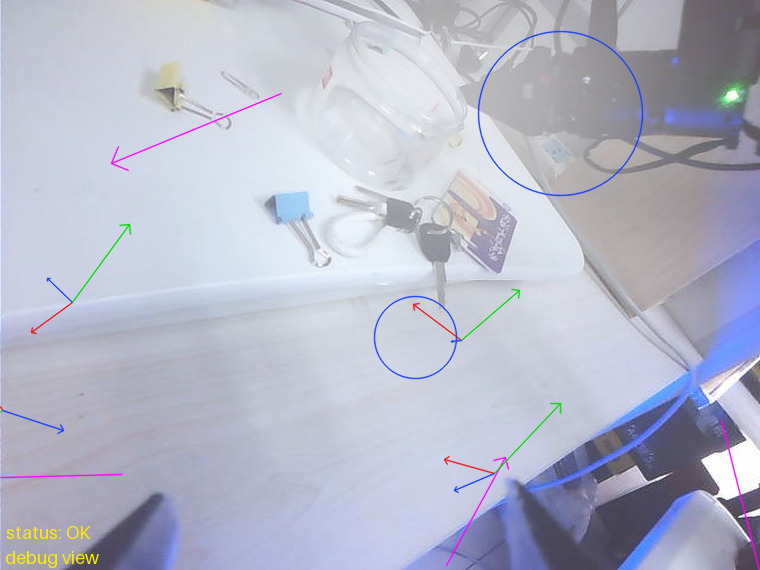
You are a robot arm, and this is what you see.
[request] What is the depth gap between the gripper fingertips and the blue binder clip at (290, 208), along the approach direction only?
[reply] roughly 228mm
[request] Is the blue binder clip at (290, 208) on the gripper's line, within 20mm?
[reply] no
